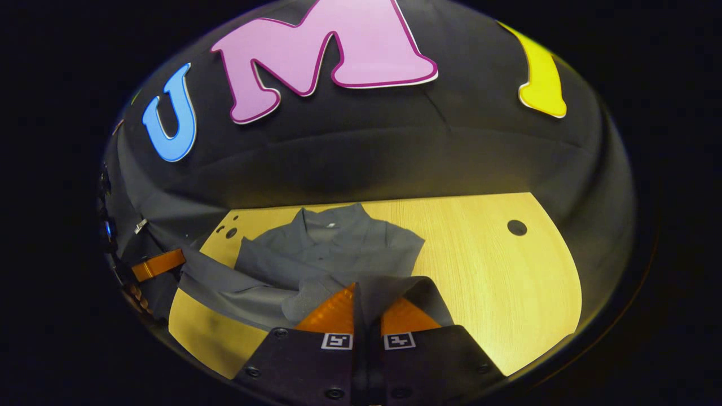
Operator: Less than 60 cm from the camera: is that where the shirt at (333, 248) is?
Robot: Yes.
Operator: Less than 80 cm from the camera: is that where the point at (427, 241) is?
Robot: Yes.
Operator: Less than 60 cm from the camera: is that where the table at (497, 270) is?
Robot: Yes.
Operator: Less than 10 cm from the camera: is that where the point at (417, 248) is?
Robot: No.
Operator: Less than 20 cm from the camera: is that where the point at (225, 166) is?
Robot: No.
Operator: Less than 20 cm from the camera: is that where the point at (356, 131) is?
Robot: No.
